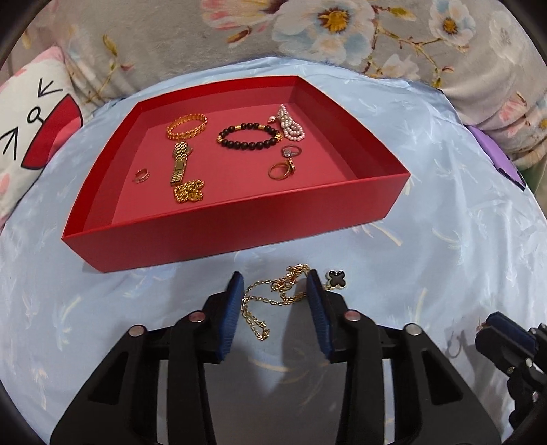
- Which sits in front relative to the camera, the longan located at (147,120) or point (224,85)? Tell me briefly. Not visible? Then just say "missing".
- missing
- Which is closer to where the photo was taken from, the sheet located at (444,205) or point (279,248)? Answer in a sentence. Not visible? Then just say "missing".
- Comparing how far the sheet located at (444,205) and point (279,248) are from the camera, the nearer is point (279,248).
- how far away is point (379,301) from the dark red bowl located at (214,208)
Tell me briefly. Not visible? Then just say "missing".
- missing
